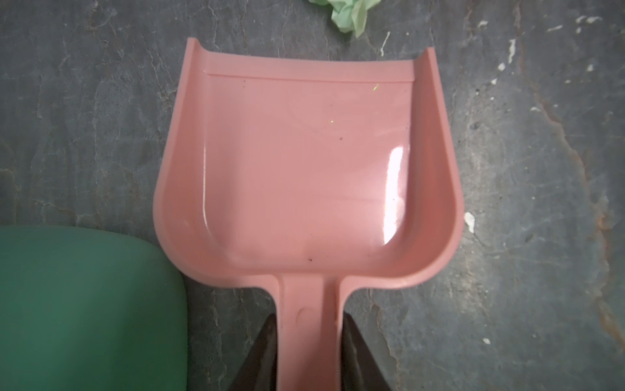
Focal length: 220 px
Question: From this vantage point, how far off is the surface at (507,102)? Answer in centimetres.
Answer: Around 13.0 cm

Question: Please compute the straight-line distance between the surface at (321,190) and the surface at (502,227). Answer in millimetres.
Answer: Around 108 mm

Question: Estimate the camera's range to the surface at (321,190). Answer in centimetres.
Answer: Around 12.9 cm

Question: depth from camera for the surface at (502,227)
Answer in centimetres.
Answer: Around 12.7 cm

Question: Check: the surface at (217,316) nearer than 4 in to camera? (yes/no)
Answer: No

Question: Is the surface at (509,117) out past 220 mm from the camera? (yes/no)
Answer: No

